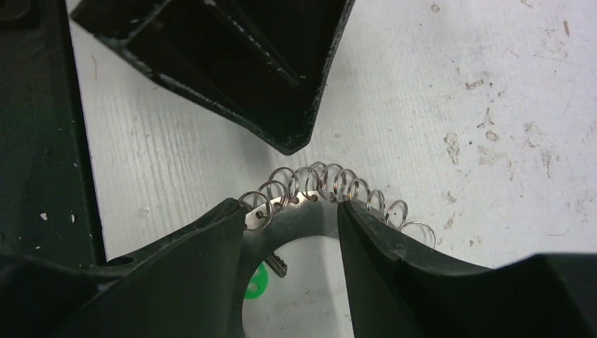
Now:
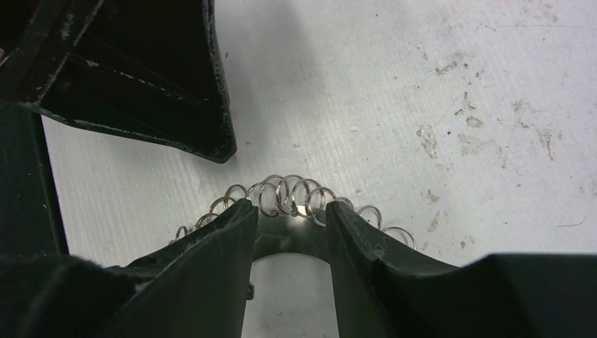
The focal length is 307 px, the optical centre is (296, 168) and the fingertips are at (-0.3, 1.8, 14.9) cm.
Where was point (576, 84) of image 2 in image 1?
[575, 115]
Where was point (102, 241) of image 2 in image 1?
[137, 207]
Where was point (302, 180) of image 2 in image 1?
[341, 170]
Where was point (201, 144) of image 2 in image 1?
[276, 129]
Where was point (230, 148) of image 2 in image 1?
[304, 139]
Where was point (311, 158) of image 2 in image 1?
[349, 149]
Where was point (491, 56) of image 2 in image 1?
[512, 80]
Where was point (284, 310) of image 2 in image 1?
[312, 289]
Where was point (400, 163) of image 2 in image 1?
[427, 164]
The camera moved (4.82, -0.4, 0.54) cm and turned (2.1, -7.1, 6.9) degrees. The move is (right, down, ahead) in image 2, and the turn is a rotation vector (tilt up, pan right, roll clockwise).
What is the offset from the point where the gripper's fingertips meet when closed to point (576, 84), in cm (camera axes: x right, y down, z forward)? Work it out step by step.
Match in image 1: (575, 115)
Lens distortion: small
With the camera's turn undone = (575, 115) rotated by (-2.1, 7.1, -6.9) degrees = (641, 81)
Shift in x = 641 - 576 = 65 px
Pixels from centre = 641 - 296 = 345 px
Depth = (focal length * move right - pixels from centre * move ahead) / shift = (307 * 4.82 - 345 * 0.54) / 65 = (1479.74 - 186.3) / 65 = 1293.44 / 65 = 19.9 cm
Right of the camera: about 18.4 cm
Down from the camera: about -5.5 cm
From the fingertips = (right, down, depth) - fingertips = (18.4, -5.5, 19.9) - (-0.3, 1.8, 14.9) = (18.7, -7.3, 5.0) cm
Between the fingers? no
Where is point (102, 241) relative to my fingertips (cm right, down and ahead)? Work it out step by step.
Match in image 1: (137, 207)
Lens distortion: small
With the camera's turn undone = (137, 207) rotated by (-2.1, 7.1, -6.9) degrees = (188, 232)
Shift in x = 188 - 102 = 86 px
Pixels from centre = 188 - 296 = -108 px
Depth = (focal length * move right - pixels from centre * move ahead) / shift = (307 * 4.82 - (-108) * 0.54) / 86 = (1479.74 - (-58.32)) / 86 = 1538.06 / 86 = 17.9 cm
Right of the camera: about -11.5 cm
Down from the camera: about 4.3 cm
From the fingertips = (right, down, depth) - fingertips = (-11.5, 4.3, 17.9) - (-0.3, 1.8, 14.9) = (-11.2, 2.5, 3.0) cm
Between the fingers? no
